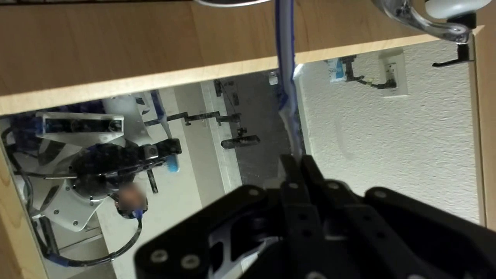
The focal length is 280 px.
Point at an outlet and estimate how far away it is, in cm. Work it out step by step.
Location: (391, 58)
Endpoints: (380, 74), (405, 72)
Apparent size = sqrt((405 - 380)**2 + (74 - 72)**2) = 25 px
True size ~ 6.6 cm
Depth = focal length * true size / apparent size = 280 * 6.6 / 25 = 73.9 cm
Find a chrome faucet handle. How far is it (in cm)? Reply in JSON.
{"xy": [453, 32], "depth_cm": 26.8}
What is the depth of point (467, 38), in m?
0.265
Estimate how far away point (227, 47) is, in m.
0.261
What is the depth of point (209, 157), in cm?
237.1
